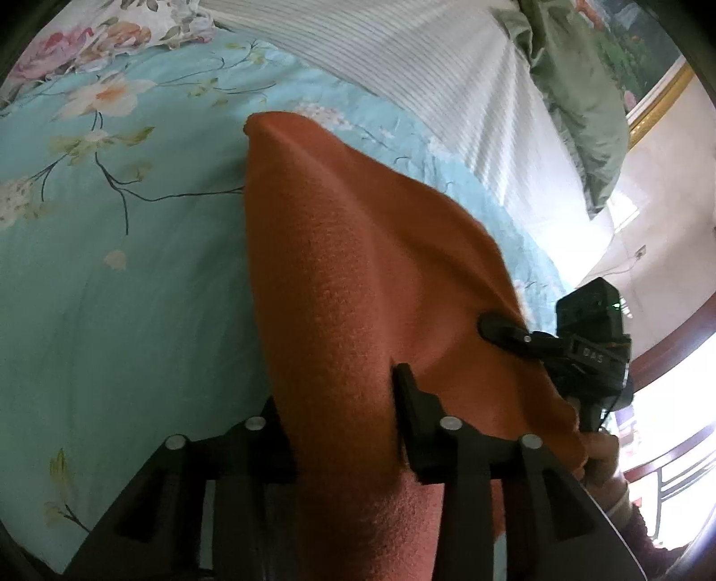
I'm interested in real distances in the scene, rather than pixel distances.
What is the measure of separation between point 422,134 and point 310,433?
47.4 cm

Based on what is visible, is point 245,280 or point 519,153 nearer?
point 245,280

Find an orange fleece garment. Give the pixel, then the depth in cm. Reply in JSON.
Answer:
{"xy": [358, 267], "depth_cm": 11.2}

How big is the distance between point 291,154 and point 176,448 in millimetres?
142

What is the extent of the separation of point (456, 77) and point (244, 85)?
342 mm

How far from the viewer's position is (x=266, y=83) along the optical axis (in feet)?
0.764

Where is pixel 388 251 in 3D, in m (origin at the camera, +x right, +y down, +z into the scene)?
(0.023, -0.032, 0.172)

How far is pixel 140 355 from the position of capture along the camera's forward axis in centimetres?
8.9

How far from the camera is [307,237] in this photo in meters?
0.105

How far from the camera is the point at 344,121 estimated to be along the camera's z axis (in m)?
0.288

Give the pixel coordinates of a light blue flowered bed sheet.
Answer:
(112,267)

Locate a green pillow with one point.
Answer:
(577, 80)

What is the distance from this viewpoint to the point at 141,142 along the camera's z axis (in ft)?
0.420

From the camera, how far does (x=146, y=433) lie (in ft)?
0.248

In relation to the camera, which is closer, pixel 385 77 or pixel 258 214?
pixel 258 214

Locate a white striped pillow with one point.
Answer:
[425, 58]

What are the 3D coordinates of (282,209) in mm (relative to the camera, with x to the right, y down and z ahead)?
(-30, -39, 111)

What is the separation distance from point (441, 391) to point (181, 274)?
0.152 meters

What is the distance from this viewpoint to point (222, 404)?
10.1 cm

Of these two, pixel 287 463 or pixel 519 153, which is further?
pixel 519 153

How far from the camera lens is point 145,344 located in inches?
3.62
